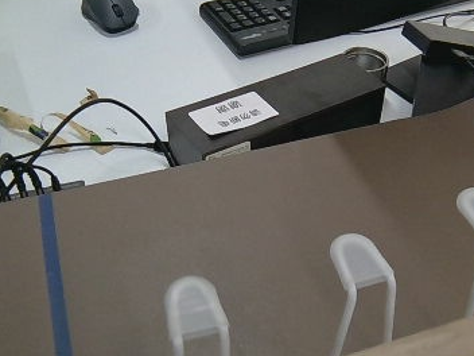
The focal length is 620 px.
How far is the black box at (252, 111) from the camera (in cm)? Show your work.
Real size ≈ 23.6 cm
Edges: (168, 130), (382, 84)
Size in pixels = √((382 − 168)² + (130 − 84)²) = 219 px
Depth = focal length × real size / size in pixels = 620 × 23.6 / 219 = 66.8 cm
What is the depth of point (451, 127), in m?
0.564
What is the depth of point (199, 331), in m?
0.216
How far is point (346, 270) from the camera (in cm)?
24.1
